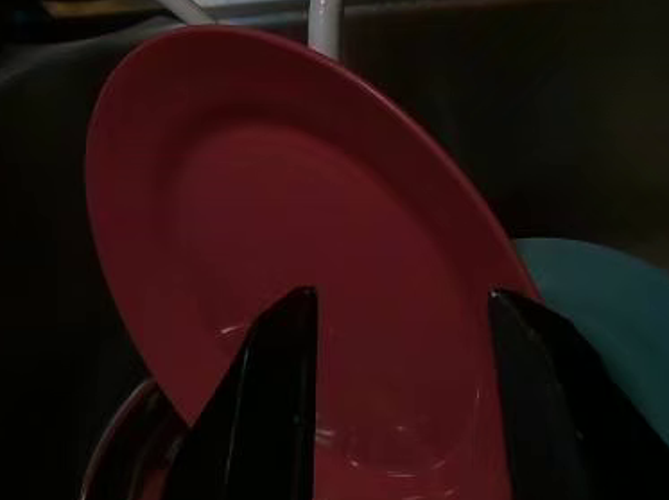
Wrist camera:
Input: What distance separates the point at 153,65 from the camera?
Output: 0.224 metres.
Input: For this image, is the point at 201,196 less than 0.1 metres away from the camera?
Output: No.
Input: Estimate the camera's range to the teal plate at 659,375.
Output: 0.308 metres.
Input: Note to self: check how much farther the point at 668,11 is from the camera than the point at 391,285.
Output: 0.115 metres.
